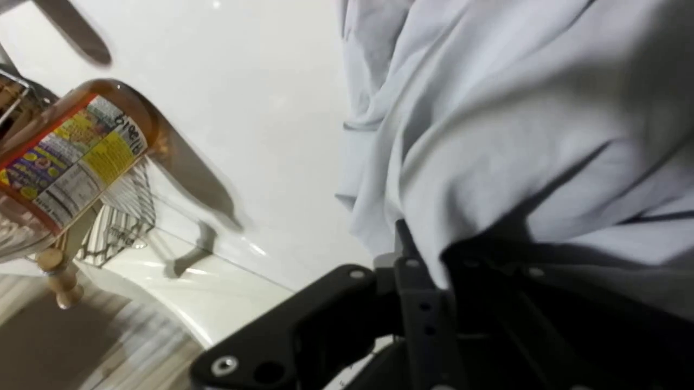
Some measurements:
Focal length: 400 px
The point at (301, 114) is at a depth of two hundred seventy-seven millimetres.
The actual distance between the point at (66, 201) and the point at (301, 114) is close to one hundred seventy-nine millimetres.
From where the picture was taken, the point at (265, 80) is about two hundred sixty-eight millimetres away.
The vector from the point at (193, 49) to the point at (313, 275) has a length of two hundred seventy-eight millimetres.
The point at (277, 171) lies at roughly three hundred thirty-eight millimetres from the camera.
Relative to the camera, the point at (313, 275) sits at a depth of four hundred sixty-two millimetres.
